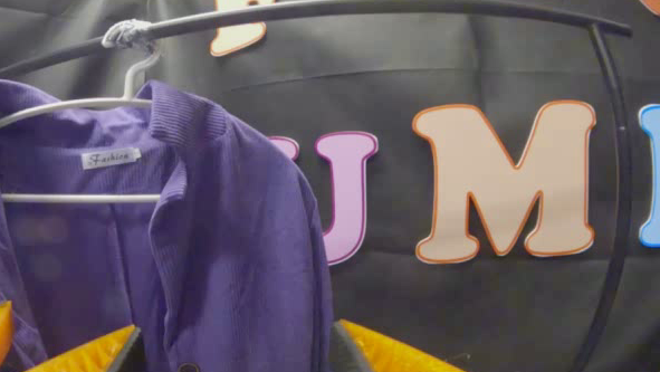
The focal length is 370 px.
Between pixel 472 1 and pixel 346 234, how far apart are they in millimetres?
529

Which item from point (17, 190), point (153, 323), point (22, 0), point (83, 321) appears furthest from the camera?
point (22, 0)

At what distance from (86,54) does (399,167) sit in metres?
0.54

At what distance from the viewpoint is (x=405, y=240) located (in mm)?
660

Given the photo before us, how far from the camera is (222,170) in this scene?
1.081 feet

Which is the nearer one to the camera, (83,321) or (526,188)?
(83,321)

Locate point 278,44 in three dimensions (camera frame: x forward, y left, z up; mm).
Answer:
(752, 102, 367)

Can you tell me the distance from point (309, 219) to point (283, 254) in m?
0.06

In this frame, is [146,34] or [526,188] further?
[526,188]

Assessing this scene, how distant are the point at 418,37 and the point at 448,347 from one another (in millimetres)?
683

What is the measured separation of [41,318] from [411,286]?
23.76 inches

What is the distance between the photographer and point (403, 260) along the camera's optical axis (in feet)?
2.17

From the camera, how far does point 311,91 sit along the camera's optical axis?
0.72 metres

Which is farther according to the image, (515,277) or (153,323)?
(515,277)

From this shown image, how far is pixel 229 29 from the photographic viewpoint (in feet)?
2.63

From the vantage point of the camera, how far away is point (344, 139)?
69.4 cm

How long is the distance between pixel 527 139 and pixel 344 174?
1.196 ft

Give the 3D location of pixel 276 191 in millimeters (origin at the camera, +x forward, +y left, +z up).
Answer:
(376, 57, -7)

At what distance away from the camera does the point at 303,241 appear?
0.38 meters

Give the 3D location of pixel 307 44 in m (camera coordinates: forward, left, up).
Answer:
(0.727, 0.034, 0.350)

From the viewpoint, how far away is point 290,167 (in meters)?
0.39

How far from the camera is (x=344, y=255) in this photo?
70.0 centimetres

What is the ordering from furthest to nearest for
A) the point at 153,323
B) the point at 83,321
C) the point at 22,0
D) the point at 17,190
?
the point at 22,0 > the point at 153,323 > the point at 83,321 > the point at 17,190
